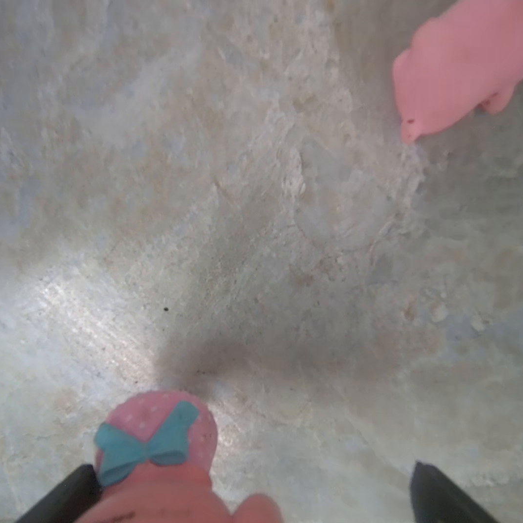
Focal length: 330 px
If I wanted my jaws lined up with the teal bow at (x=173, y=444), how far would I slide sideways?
left by 2.4 centimetres

